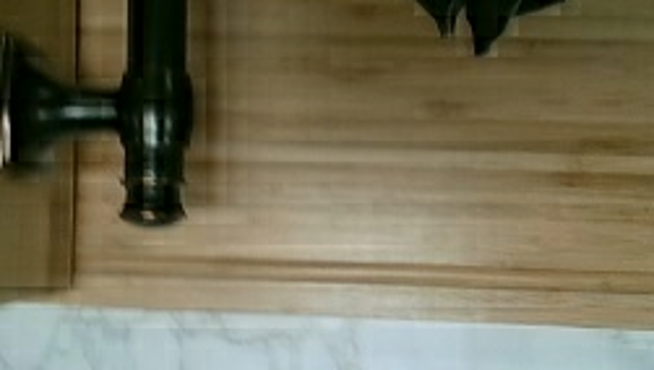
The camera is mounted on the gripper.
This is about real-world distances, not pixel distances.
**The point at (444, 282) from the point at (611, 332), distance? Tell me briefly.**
Around 3.2 inches.

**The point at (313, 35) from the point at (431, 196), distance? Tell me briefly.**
Around 3.5 inches.

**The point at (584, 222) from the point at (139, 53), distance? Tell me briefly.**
Around 8.0 inches.

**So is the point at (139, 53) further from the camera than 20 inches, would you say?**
Nope

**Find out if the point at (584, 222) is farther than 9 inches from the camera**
Yep

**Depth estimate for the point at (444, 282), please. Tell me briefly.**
I'd say 14.0 inches.

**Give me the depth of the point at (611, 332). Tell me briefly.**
14.5 inches.

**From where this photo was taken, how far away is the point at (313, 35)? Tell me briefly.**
Roughly 14.2 inches from the viewpoint.

